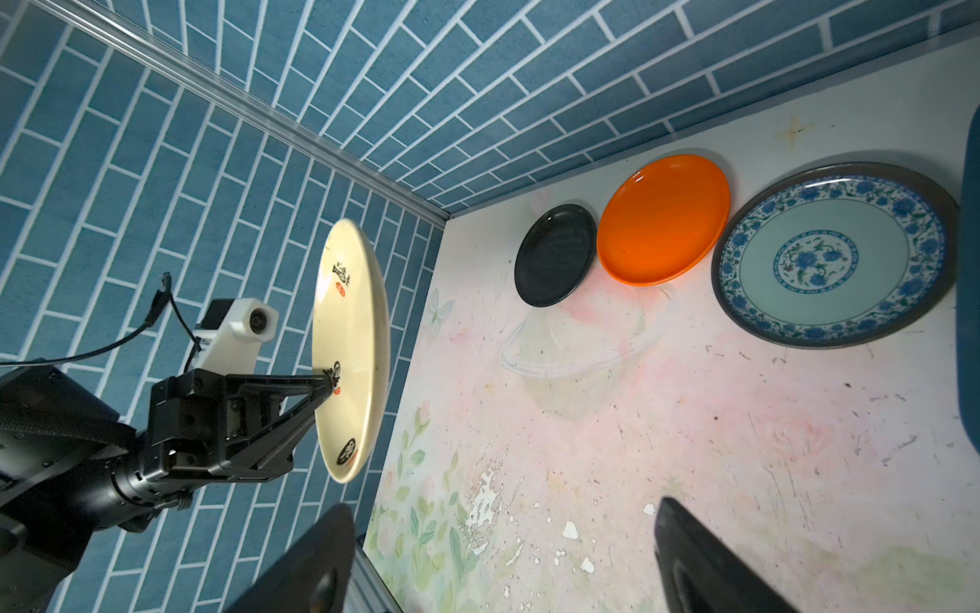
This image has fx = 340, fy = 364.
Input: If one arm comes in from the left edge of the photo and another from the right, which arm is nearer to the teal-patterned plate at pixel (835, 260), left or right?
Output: Right
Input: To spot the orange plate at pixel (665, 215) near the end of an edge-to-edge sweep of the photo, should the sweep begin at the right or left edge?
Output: Left
